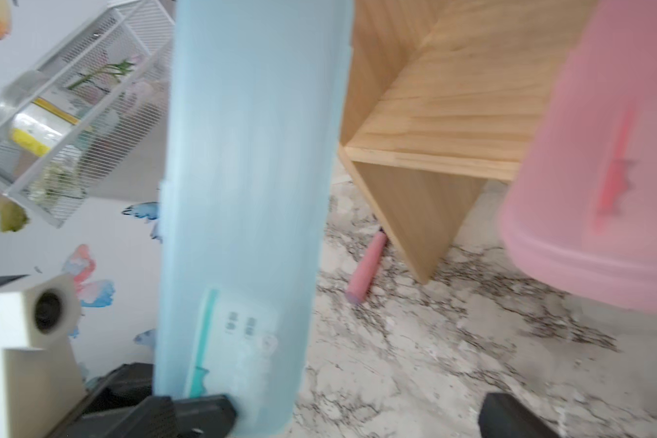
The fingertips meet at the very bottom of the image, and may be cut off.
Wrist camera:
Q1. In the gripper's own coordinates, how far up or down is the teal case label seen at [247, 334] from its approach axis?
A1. 21 mm down

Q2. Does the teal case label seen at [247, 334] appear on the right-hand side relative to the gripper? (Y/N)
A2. N

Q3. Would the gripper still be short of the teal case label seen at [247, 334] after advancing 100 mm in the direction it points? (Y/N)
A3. N

